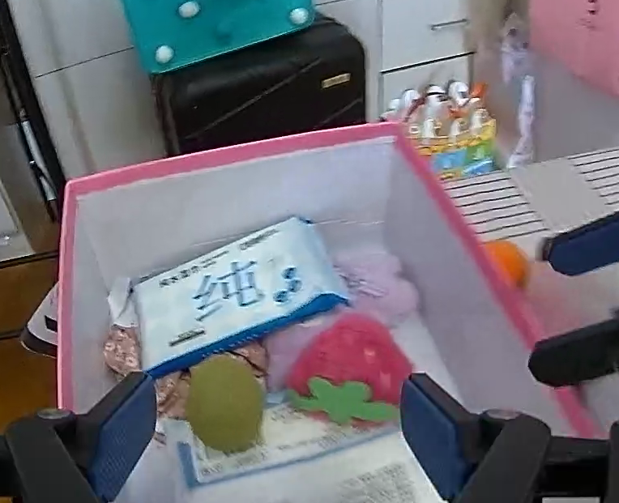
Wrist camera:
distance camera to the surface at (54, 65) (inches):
39.2
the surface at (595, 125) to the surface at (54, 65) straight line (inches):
42.2
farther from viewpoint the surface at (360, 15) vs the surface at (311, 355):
surface at (360, 15)
